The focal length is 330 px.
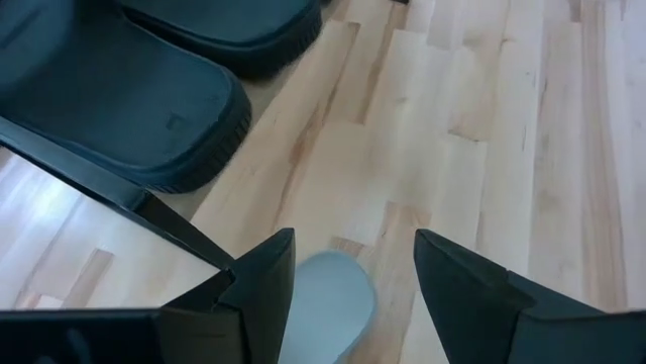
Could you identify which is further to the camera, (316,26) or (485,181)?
(316,26)

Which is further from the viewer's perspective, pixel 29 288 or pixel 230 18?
pixel 230 18

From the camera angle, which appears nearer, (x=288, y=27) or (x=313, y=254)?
(x=313, y=254)

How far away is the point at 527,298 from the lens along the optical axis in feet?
0.202

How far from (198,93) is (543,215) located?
1.178 ft

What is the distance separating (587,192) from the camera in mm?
311

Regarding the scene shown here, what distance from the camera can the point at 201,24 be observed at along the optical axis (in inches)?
14.86

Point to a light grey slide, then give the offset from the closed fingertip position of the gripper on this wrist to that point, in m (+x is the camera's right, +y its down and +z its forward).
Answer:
[323,302], offset (-0.012, 0.075, 0.154)

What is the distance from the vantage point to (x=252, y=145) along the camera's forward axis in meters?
0.358

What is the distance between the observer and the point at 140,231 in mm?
325

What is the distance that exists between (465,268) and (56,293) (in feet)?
1.238

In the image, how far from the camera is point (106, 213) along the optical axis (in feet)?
1.099

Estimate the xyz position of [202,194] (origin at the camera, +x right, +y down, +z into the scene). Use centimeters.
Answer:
(-12.8, 1.0, 33.7)

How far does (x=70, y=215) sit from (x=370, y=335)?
1.067ft

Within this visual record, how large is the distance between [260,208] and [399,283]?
149mm

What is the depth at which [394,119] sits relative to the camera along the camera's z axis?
35.9 cm

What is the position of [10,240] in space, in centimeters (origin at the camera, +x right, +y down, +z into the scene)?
(-32.2, 5.6, 33.1)

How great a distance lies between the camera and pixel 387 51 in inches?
15.81
